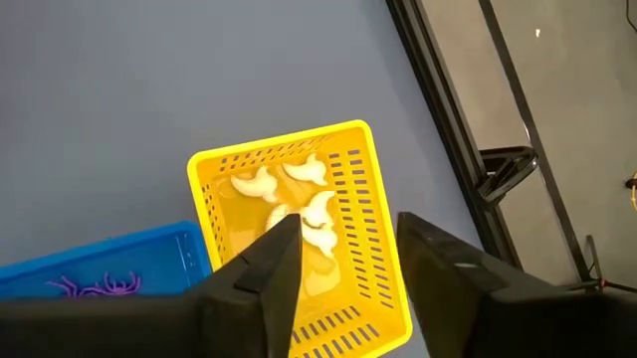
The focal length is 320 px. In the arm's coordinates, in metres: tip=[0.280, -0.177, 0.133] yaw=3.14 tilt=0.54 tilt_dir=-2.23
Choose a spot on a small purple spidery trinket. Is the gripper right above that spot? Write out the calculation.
Small purple spidery trinket: pixel (113, 288)
Going straight down, the gripper lands at: (264, 214)
Error right in the picture ≈ -0.097 m
Error up in the picture ≈ -0.046 m
Picture right, in the arm's axes = (cos(yaw), sin(yaw)) = (cos(3.14), sin(3.14)) = (-1.000, 0.002)
Picture up, in the arm's axes = (-sin(yaw), cos(yaw)) = (-0.002, -1.000)
Move = error right × picture right + error up × picture up = -0.097 × (-1.000, 0.002) + (-0.046) × (-0.002, -1.000) = (0.097, 0.046) m
New position = tip + move = (0.280, -0.177) + (0.097, 0.046) = (0.377, -0.131) m
Distance to move = √(0.097² + 0.046²) = 0.107 m
Lined up (within 0.02 m)? 0.107 ≥ 0.02, so no
